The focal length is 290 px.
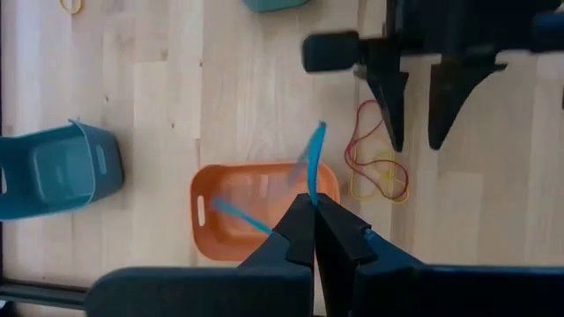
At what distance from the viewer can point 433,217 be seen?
1.052 feet

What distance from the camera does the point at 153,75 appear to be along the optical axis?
0.365 meters

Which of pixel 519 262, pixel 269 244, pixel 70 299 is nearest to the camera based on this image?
pixel 269 244

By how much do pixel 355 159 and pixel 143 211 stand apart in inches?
11.04

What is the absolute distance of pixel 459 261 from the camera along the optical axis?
12.53 inches

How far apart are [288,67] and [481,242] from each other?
296 millimetres

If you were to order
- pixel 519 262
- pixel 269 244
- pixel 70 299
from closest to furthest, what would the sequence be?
pixel 269 244 → pixel 519 262 → pixel 70 299

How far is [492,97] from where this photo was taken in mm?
307

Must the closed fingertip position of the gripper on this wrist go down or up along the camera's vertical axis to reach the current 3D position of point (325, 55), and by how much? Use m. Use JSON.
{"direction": "up", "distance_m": 0.091}

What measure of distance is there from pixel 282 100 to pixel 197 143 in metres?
0.119

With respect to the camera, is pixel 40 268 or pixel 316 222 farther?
pixel 40 268

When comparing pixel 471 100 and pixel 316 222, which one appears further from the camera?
pixel 471 100

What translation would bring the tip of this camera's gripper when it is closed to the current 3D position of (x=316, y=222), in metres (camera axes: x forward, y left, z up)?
(-0.025, 0.001, 0.001)

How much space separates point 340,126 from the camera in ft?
1.091

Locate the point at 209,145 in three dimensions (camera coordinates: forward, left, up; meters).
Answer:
(0.357, 0.094, 0.019)

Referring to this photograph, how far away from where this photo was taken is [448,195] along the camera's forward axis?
318mm

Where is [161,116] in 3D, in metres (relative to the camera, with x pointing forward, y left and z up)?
(0.366, 0.158, 0.057)

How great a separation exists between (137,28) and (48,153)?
21.2 cm

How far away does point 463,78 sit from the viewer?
0.682 feet

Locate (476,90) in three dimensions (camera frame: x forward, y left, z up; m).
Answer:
(0.309, -0.210, 0.078)

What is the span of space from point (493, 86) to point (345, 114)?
0.523ft

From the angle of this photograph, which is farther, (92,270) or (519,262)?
(92,270)

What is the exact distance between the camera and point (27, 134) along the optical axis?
1.179 ft

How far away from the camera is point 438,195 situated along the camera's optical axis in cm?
31.9

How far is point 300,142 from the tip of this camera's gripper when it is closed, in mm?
235

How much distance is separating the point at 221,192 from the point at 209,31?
7.89 inches

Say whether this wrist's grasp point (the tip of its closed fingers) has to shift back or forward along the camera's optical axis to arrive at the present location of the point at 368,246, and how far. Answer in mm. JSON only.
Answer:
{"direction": "back", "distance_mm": 44}
